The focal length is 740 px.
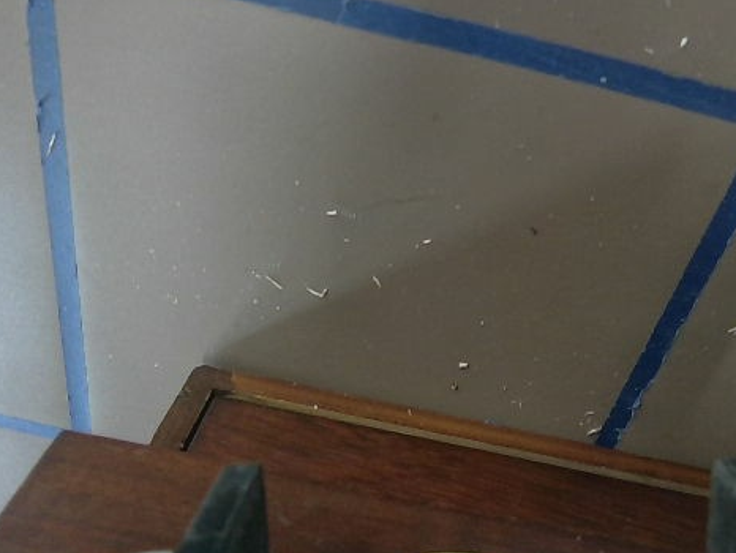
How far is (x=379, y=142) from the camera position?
10.04 inches

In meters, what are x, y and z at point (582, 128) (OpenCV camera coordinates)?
(0.070, -0.048, 0.238)

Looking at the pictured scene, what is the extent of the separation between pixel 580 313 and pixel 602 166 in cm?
6.2

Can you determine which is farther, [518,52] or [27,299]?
[27,299]

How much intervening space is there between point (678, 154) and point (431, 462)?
153 mm

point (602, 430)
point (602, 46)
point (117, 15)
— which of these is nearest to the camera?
point (602, 46)

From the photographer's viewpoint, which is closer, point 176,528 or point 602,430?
point 176,528

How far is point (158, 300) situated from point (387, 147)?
12.3cm

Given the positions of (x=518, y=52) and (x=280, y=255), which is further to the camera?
(x=280, y=255)

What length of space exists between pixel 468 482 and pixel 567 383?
2.27 inches

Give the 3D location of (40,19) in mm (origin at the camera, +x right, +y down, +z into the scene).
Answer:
(-107, -84, 254)

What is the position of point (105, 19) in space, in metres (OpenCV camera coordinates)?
(-0.085, -0.083, 0.249)

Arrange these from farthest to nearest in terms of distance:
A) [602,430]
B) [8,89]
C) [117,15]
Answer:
[602,430] > [8,89] > [117,15]

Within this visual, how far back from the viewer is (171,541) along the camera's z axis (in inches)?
9.91

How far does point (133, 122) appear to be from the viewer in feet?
0.883

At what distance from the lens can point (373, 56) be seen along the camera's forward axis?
23.8 cm

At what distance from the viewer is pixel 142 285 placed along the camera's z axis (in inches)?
12.25

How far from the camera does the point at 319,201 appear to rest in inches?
10.73

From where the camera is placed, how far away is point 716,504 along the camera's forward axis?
0.132m

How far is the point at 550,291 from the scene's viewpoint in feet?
0.905

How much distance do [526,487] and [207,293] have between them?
15.2 centimetres

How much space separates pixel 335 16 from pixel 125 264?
0.137 m

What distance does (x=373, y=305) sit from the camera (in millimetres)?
295
